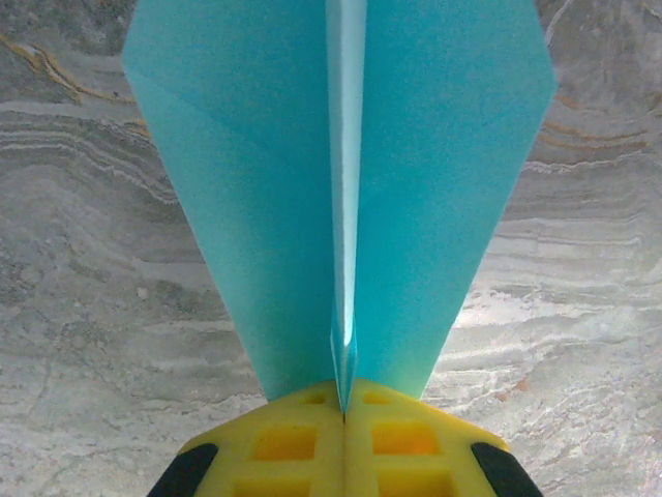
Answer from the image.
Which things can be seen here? A folded blue paper plane and the yellow and black fingers of a gripper are in view.
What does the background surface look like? It is a grey, marble-like surface with wavy streaks and some brownish veins.
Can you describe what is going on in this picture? A yellow gripper with black parts at its sides reaches in from the bottom of the view, its two fingers closed together. Just beyond the fingertips is a folded blue paper shape like a paper plane, with a raised fold running down its middle. Behind it is a grey, stone-patterned surface with wavy veins.
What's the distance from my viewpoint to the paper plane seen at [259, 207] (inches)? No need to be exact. 3 inches
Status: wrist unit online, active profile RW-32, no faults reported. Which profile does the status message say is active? RW-32
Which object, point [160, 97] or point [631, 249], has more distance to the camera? point [631, 249]
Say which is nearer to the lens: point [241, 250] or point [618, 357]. point [241, 250]
